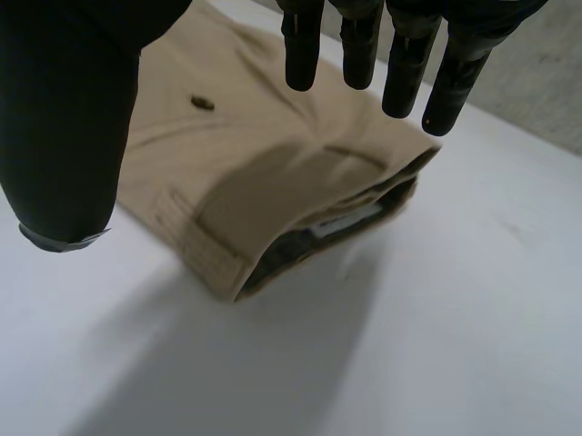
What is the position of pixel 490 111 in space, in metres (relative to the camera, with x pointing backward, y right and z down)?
(-0.621, 0.354, -0.182)

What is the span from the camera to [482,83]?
1.985 feet

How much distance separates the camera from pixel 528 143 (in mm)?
567

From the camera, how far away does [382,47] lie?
64.4 centimetres

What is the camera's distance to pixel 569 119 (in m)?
0.578

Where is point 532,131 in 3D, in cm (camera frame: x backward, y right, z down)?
(-60.7, 41.9, -14.4)

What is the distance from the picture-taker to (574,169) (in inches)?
21.33

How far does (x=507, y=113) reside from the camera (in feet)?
2.007

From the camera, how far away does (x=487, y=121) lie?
58.9cm

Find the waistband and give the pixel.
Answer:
(300, 209)

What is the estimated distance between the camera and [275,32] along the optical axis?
575 millimetres
